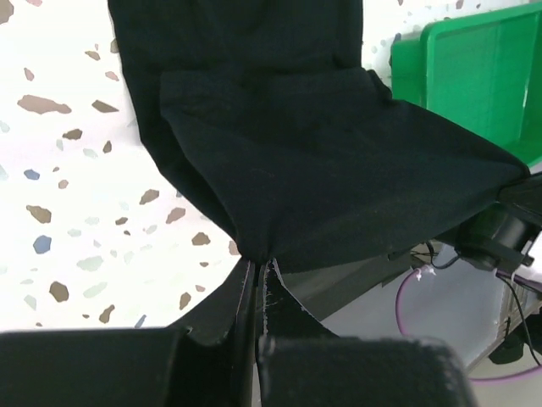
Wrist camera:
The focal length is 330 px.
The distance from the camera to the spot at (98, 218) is 10.9 inches.
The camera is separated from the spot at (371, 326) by 21.1 inches.
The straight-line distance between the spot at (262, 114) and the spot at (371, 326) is 16.0 inches.
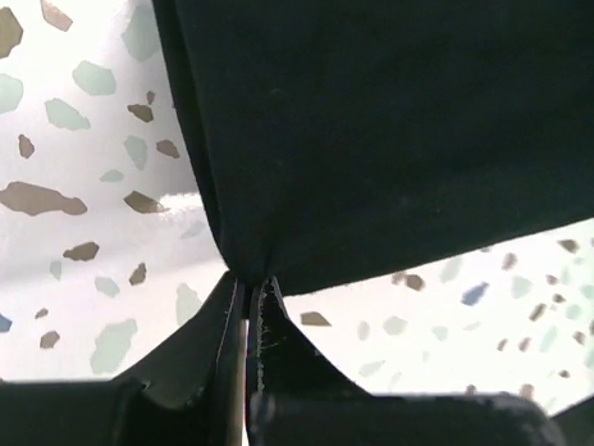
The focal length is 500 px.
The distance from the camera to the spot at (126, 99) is 7.4 inches.
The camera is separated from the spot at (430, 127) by 8.9 inches.
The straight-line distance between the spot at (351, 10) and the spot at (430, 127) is 2.4 inches.
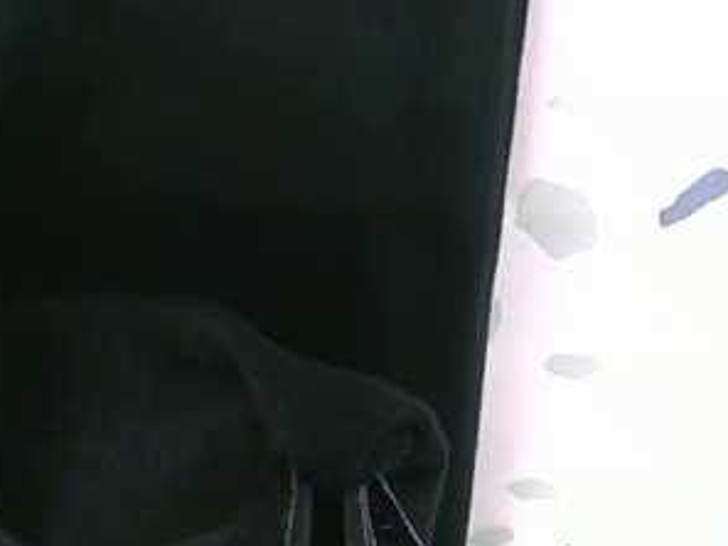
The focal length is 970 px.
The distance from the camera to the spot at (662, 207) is 7.6 inches.
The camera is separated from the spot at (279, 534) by 4.2 inches.
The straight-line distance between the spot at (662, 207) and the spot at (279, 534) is 4.6 inches.
